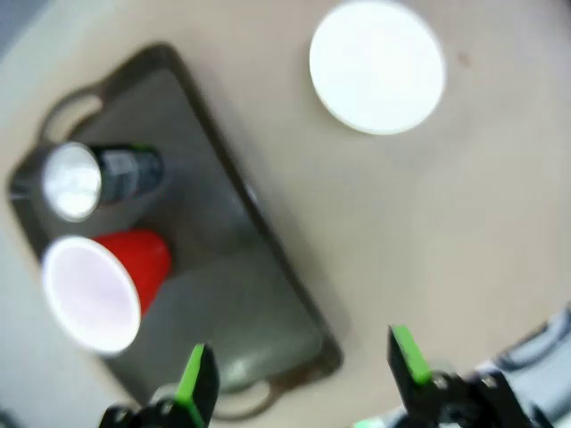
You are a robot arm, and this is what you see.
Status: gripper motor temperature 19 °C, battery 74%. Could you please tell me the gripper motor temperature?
The gripper motor temperature is 19 °C.
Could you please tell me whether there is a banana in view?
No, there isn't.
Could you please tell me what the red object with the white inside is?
It is a cup lying on its side.
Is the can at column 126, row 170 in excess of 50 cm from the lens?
No
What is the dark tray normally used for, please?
It is normally used for carrying or serving food and drinks.
